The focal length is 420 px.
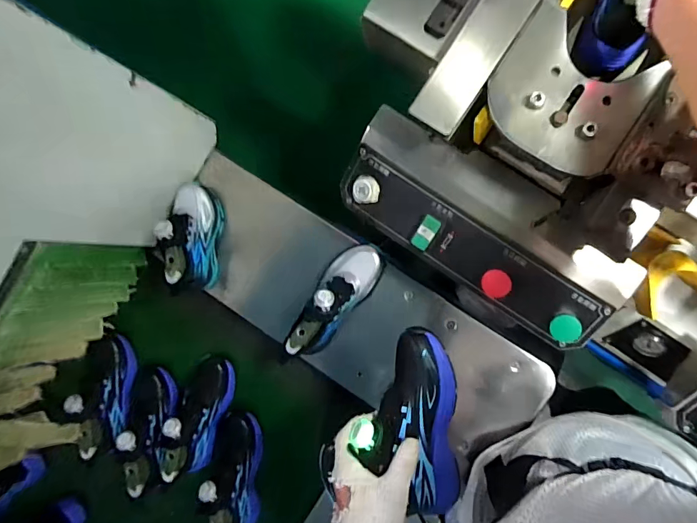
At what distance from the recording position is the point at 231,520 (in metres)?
0.79

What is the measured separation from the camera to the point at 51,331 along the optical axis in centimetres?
78.6

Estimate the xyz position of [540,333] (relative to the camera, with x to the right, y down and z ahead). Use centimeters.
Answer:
(28.3, 10.5, 59.9)

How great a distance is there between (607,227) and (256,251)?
0.62m

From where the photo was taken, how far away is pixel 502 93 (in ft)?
1.54

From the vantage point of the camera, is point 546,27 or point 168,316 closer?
point 546,27

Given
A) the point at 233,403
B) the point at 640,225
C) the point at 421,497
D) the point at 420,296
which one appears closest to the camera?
the point at 640,225

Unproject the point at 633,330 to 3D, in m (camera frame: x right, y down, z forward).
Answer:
(0.504, 0.121, 0.702)

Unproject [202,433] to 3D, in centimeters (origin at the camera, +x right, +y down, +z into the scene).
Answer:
(-26.7, 32.0, 82.1)

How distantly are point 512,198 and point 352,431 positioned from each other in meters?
0.37

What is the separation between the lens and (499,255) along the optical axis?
576 millimetres

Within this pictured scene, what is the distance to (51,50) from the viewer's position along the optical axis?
20.50 inches

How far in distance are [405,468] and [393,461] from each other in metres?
0.02

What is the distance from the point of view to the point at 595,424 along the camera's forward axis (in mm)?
570

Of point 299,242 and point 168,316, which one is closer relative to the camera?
point 299,242

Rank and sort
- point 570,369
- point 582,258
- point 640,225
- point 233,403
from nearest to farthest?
point 640,225, point 582,258, point 233,403, point 570,369

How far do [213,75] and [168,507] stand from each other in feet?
5.74

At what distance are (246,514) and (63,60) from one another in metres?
0.77

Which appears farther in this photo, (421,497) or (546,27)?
(421,497)

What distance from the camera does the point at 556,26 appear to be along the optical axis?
450mm

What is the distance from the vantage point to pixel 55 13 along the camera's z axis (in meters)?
1.83

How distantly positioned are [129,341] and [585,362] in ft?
4.04

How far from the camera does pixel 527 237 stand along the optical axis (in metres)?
0.56
